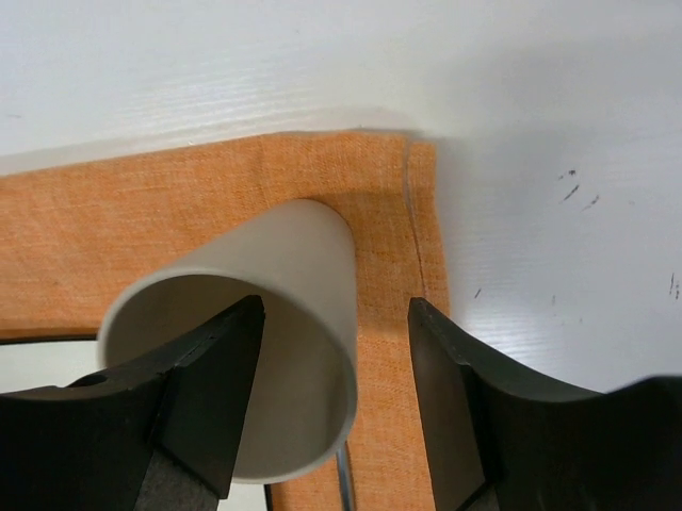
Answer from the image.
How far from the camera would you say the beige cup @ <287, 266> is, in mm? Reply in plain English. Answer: The camera sees the beige cup @ <287, 266> at a depth of 137 millimeters.
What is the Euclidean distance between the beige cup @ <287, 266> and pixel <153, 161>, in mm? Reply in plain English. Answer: The distance separating the beige cup @ <287, 266> and pixel <153, 161> is roughly 147 millimeters.
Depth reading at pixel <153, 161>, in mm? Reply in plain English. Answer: The range from the camera to pixel <153, 161> is 237 millimeters.
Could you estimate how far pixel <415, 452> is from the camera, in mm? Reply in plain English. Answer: Looking through the camera, pixel <415, 452> is about 277 millimeters away.
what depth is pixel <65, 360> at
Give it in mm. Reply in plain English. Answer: The camera is separated from pixel <65, 360> by 271 millimeters.
